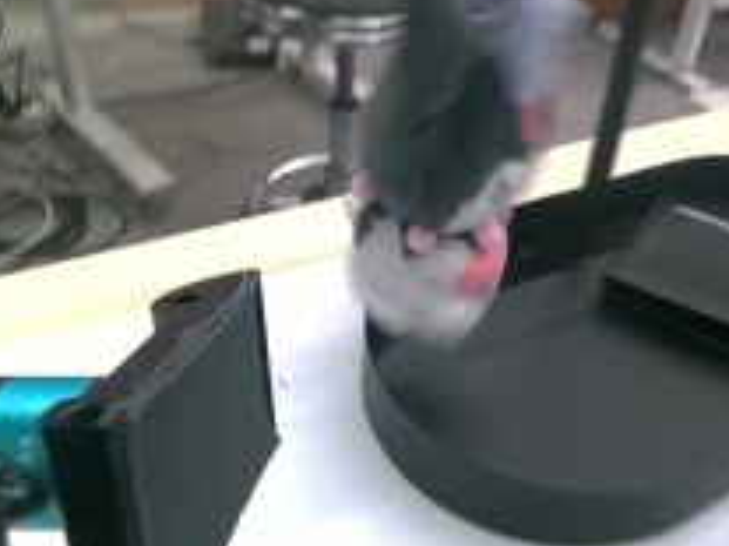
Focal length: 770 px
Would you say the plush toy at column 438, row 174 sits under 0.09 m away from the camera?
No.
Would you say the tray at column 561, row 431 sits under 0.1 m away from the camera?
No.
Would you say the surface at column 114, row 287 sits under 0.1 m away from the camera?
No.
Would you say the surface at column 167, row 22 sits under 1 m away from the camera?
No.
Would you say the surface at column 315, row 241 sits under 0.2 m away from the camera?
No.
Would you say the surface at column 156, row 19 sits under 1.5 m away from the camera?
No.
